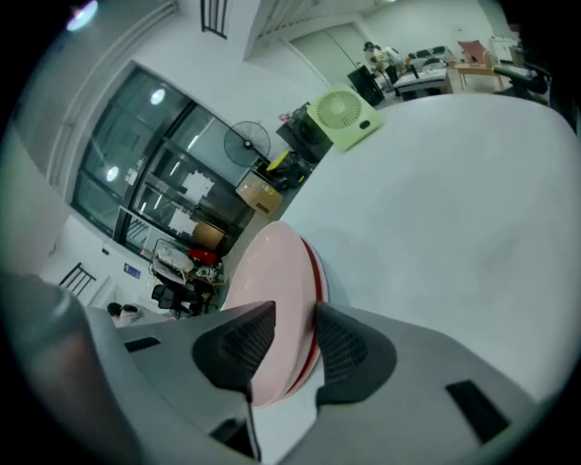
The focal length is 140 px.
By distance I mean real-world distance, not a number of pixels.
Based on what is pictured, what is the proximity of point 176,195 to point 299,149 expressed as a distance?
284.6cm

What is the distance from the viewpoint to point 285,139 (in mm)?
2371

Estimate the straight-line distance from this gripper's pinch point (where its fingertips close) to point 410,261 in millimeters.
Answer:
166

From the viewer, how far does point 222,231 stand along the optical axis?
10.759ft

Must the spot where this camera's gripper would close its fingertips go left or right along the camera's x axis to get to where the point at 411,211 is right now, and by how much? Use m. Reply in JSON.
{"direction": "right", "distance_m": 0.182}

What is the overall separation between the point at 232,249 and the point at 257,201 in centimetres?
164.8

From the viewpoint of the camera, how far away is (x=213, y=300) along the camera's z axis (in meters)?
2.630

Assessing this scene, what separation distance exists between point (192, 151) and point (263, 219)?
2.216 metres

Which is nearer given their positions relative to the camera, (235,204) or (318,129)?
(318,129)

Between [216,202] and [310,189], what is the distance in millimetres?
3237

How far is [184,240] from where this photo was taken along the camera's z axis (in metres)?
2.915

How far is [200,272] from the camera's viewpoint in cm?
282.5

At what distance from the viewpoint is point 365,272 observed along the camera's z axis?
18.6 cm

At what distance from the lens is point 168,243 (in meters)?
2.529

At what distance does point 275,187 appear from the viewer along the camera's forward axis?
2869 millimetres

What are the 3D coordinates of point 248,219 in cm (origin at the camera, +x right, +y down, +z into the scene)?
(-120.8, -41.6, 345.3)

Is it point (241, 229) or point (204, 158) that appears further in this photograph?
point (241, 229)

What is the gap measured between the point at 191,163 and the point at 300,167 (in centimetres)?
237.0

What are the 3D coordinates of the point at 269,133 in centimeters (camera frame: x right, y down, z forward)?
(-56.6, -222.3, 260.1)

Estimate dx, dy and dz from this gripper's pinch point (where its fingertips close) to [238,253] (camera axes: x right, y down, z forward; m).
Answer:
(-1.264, 0.360, 2.848)

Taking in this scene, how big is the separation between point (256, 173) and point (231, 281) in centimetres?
247.8

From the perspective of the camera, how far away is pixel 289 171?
2.159 metres

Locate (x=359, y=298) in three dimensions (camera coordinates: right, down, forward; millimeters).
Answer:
(91, 88, 174)

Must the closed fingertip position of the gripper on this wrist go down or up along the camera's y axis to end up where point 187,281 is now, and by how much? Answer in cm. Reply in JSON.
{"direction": "down", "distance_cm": 98.2}

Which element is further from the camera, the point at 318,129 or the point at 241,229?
the point at 241,229
